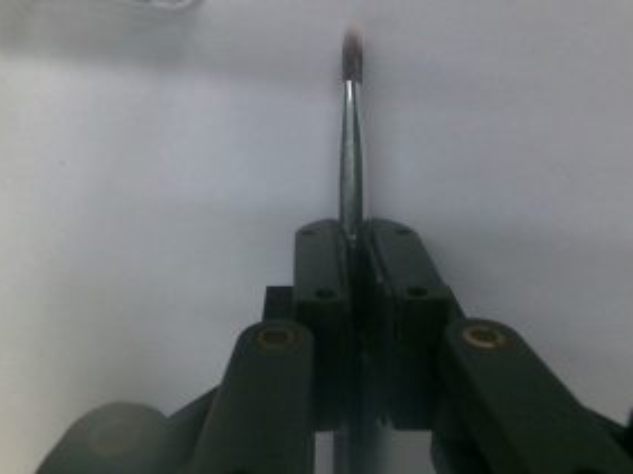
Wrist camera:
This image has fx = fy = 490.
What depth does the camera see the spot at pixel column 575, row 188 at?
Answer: 10.5 cm.
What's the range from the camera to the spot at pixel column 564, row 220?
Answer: 10.5 cm.
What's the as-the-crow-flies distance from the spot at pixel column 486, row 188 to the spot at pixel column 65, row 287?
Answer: 10.2 cm.
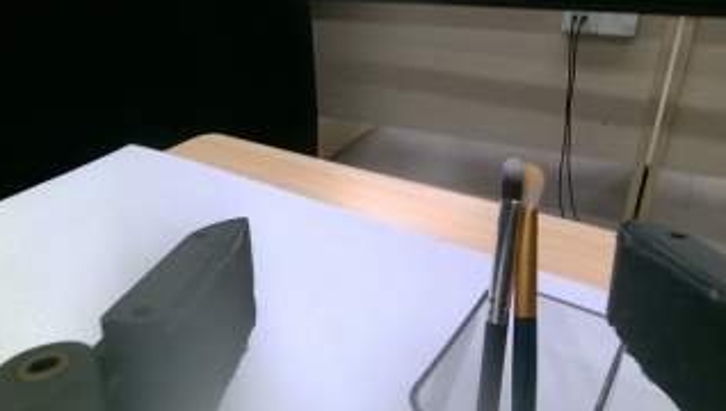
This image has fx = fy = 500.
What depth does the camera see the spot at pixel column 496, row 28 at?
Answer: 136.0 cm.
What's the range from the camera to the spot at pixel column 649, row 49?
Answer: 118.4 cm.
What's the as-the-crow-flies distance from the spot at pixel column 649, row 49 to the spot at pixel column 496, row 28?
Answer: 39.1 cm.
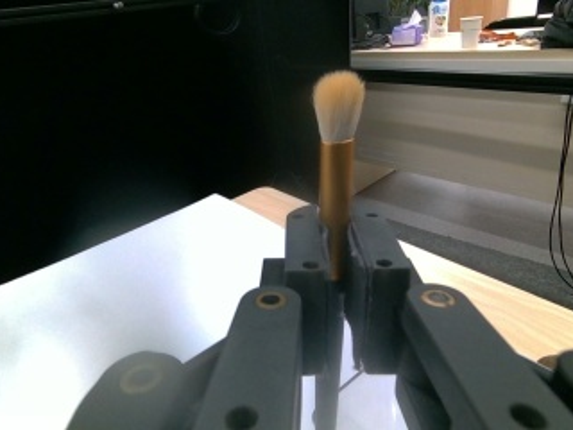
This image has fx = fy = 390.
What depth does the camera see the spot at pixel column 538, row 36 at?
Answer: 128.9 cm.
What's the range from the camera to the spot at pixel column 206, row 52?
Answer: 137.6 cm.
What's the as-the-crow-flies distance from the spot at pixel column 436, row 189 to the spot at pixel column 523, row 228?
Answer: 50.8 cm.
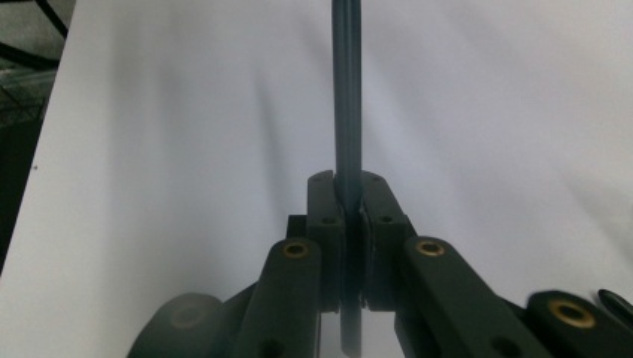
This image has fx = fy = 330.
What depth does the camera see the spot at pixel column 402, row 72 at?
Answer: 21.8 cm.
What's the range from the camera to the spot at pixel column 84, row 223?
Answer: 15.8 cm.
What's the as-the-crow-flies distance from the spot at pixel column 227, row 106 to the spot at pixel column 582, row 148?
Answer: 21.0 cm.
